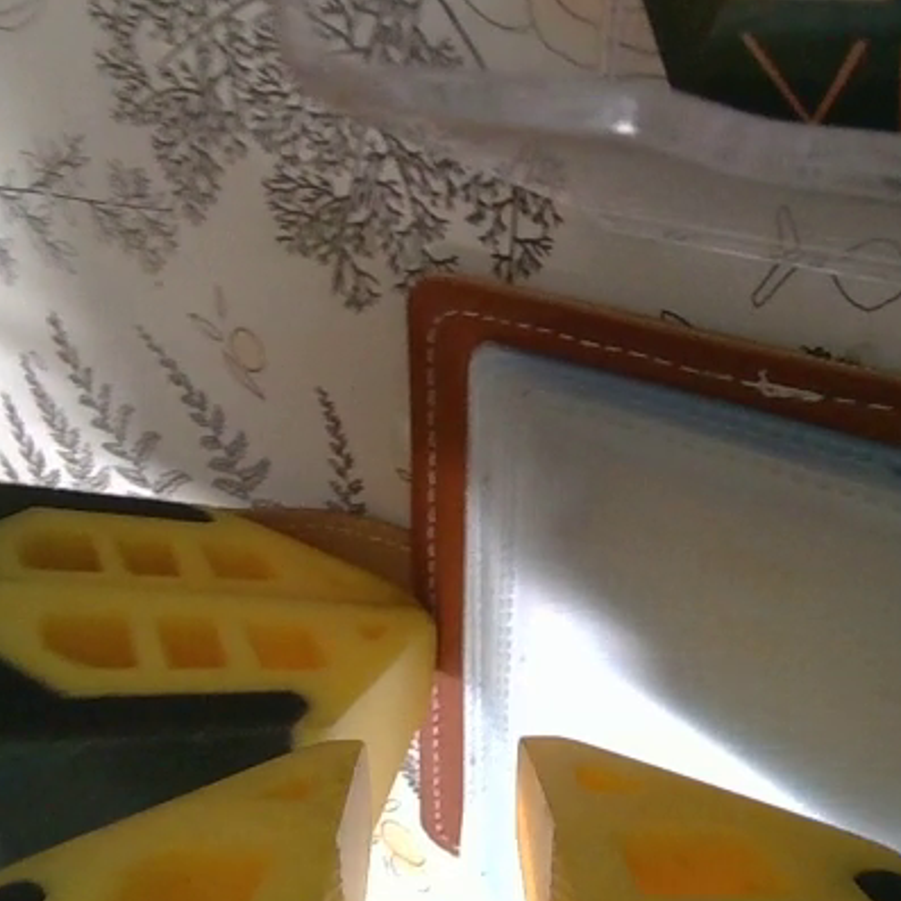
Operator: Say the move that gets the fingers lined up with the dark card at pixel (881,66).
Robot: 2.8 cm right, 7.0 cm up.
Operator: How far away does the dark card at pixel (881,66) sit from the point where this was shot?
Robot: Roughly 5.6 cm.
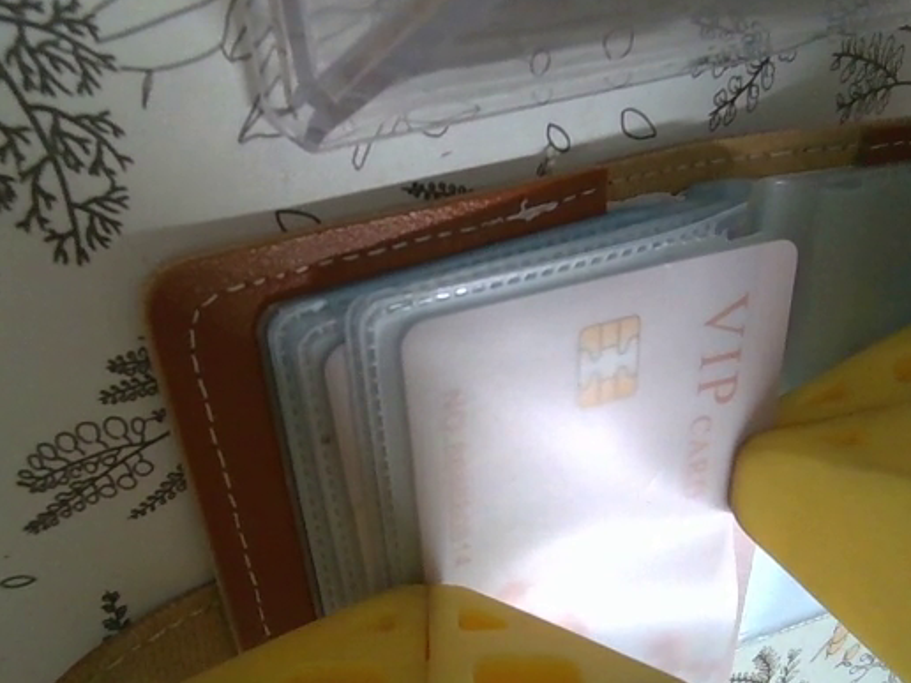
Operator: Say the move that gets the fingers lined up with the small reddish-brown leather card holder at pixel (205,445).
Robot: 2.4 cm left, 3.2 cm up.
Operator: How far away does the pale pink plastic card at pixel (581,452) sit from the point where this was shot?
Robot: Roughly 9.0 cm.
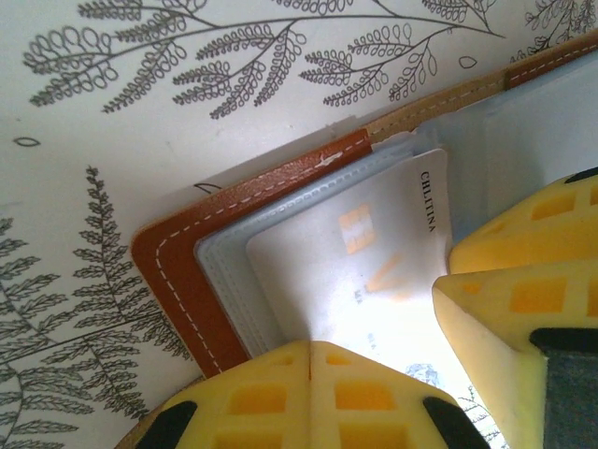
Operator: Say the move that gets the fingers lined up with the pale card at pixel (373,270).
Robot: 1.7 cm right, 2.0 cm up.
Operator: How far away does the pale card at pixel (373,270) sit from the point where this was shot?
Robot: Roughly 9.5 cm.
